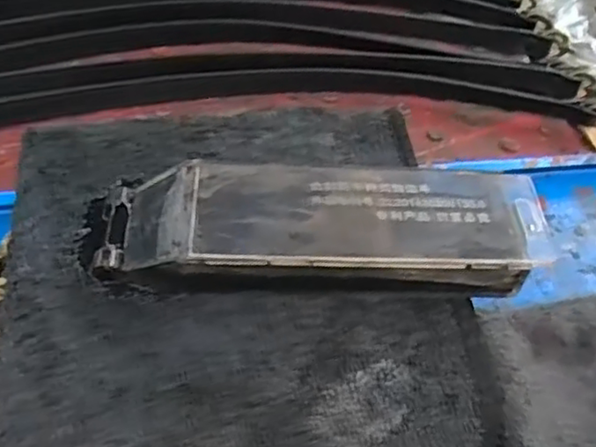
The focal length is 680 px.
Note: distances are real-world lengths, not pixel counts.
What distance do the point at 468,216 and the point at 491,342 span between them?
5.3cm

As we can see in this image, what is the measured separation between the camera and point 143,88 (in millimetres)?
425

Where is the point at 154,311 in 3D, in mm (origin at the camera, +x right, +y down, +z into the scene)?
(-46, 29, 222)

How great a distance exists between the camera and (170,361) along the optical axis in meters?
0.209

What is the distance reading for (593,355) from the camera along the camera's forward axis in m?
0.273

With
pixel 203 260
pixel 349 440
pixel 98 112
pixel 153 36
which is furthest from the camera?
pixel 153 36

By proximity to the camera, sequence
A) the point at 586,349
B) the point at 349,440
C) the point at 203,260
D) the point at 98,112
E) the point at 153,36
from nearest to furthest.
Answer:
the point at 349,440 → the point at 203,260 → the point at 586,349 → the point at 98,112 → the point at 153,36

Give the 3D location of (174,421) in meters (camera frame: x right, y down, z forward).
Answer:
(-0.034, 0.055, 0.192)

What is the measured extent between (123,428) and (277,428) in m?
0.043

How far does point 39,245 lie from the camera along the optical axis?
235 millimetres

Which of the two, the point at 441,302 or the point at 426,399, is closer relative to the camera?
the point at 426,399

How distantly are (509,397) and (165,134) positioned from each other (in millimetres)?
165

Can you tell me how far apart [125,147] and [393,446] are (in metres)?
0.153

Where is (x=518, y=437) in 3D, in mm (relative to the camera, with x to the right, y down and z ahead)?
(78, 76, 237)

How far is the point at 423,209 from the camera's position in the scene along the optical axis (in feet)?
0.763

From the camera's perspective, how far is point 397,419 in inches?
7.90

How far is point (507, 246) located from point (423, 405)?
6.1 centimetres

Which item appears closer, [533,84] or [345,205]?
[345,205]

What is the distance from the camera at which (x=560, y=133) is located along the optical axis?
42.6 cm

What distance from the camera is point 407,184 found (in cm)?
24.1

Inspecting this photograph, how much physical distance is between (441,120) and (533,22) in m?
0.127

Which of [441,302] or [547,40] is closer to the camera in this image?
[441,302]

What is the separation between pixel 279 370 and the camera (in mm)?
204
